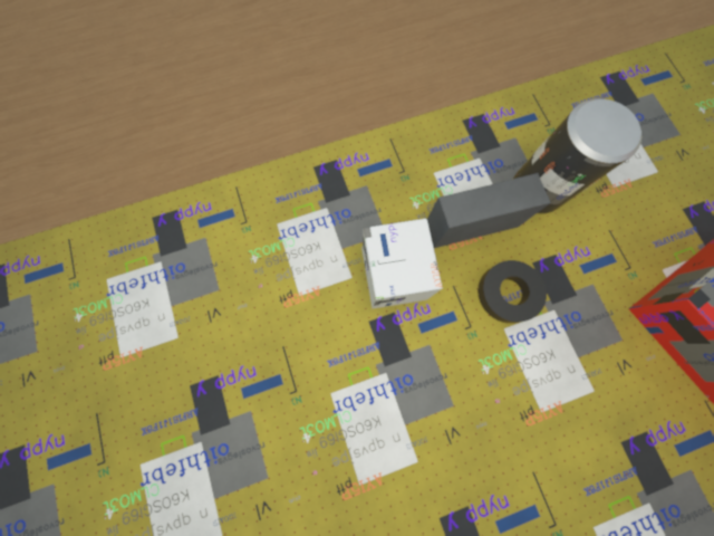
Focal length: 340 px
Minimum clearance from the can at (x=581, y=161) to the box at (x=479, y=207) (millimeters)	7mm
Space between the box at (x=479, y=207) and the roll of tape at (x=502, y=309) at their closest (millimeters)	38mm
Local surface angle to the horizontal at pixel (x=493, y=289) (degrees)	0°
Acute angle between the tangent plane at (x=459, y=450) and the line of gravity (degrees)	90°
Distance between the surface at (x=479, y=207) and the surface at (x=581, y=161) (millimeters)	95mm
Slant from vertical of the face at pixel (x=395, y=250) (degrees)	90°
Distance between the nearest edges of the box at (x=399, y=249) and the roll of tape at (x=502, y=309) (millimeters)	59mm
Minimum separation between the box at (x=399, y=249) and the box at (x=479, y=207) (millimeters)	19mm
